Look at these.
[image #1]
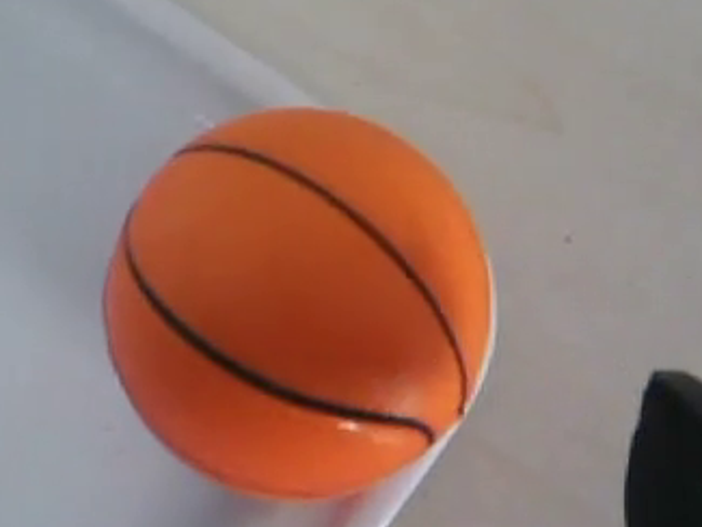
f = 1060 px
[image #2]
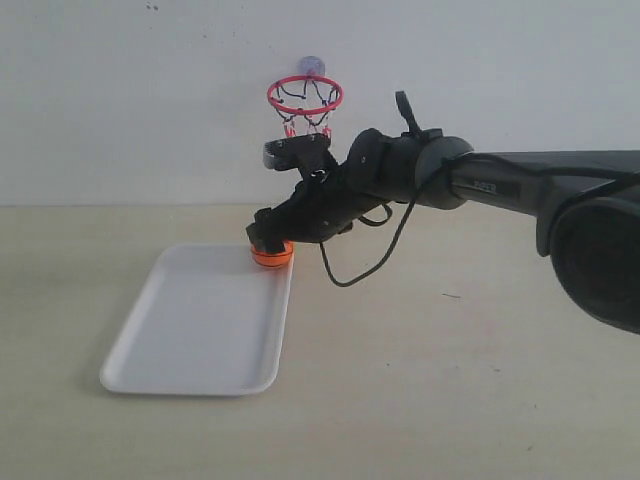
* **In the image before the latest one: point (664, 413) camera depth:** 11.4 cm
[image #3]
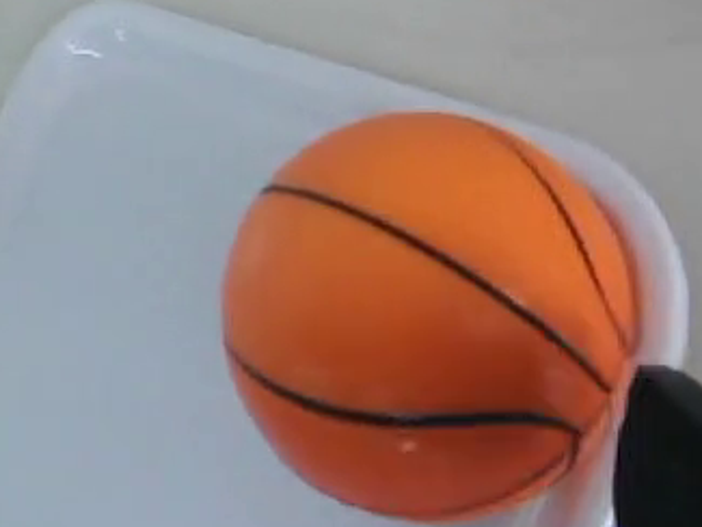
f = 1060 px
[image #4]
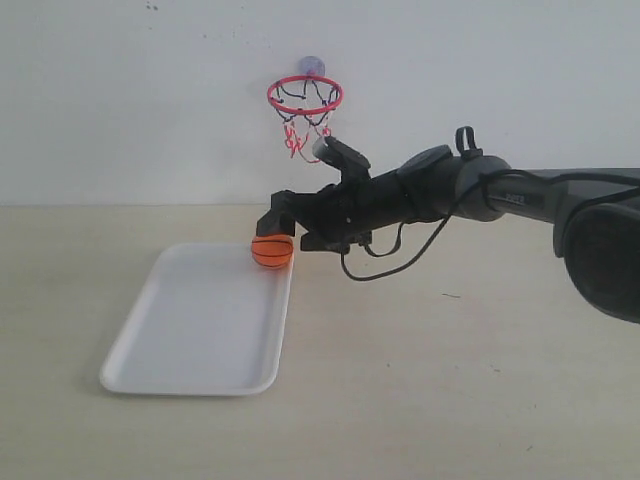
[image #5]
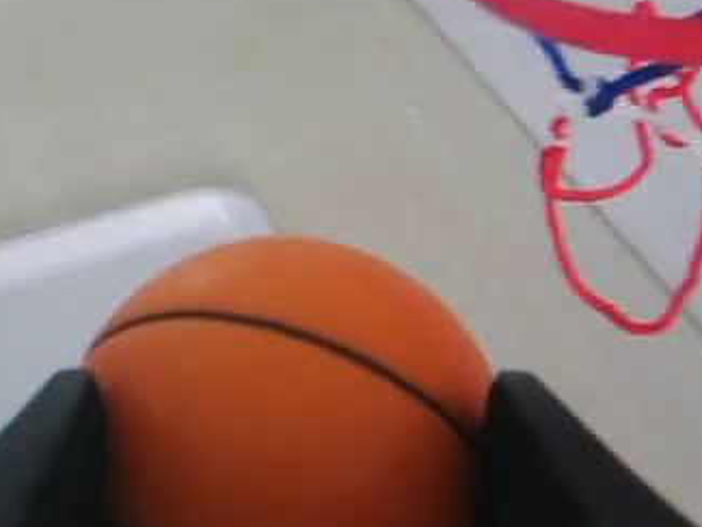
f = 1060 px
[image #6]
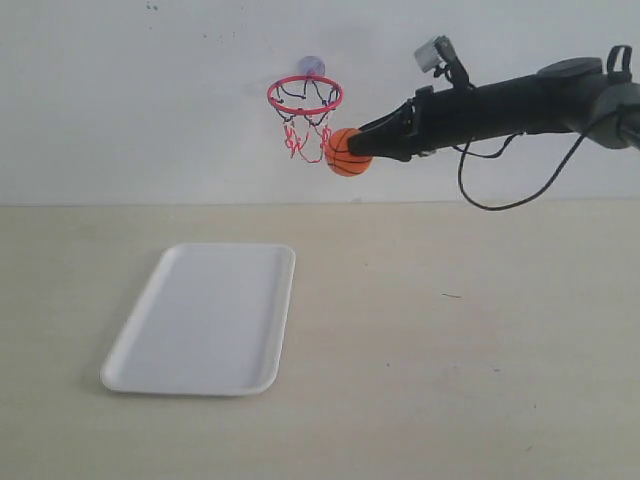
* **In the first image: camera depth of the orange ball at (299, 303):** 14.4 cm
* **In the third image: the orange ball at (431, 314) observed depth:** 13.3 cm
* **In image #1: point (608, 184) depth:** 21.1 cm
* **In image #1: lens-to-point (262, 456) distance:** 15.0 cm
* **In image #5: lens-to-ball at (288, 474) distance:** 11.2 cm
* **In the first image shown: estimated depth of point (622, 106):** 21.6 cm
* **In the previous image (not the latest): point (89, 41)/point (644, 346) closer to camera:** point (644, 346)
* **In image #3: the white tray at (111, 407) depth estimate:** 23.9 cm
